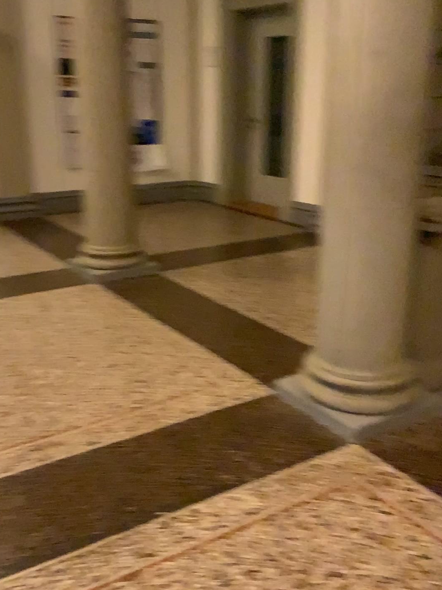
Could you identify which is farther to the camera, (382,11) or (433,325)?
(433,325)

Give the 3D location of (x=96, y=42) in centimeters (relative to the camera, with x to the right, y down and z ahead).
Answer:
(-88, -180, 468)

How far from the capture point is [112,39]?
4.62 m

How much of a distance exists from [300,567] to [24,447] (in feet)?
4.13

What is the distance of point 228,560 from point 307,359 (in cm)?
138

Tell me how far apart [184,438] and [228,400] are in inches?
15.3

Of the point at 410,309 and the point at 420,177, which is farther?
the point at 410,309

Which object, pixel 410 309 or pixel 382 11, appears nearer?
pixel 382 11

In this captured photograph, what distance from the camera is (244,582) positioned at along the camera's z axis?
6.66 feet

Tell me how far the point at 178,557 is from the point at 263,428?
2.87 feet

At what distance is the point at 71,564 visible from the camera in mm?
2095

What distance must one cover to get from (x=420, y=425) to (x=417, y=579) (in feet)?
2.94

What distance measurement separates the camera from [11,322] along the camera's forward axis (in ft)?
13.6

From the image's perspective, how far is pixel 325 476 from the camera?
2.57 metres

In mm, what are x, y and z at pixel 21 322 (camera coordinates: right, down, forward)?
(-1244, 169, 4137)

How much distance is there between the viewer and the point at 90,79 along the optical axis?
15.7 ft

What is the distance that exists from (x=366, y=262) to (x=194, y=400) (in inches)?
40.8

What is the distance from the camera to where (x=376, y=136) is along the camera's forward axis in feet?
8.60

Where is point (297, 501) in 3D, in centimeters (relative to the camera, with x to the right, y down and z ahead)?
(27, 74, 242)

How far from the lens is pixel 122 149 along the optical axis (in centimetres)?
486

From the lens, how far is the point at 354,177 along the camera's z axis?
8.83ft
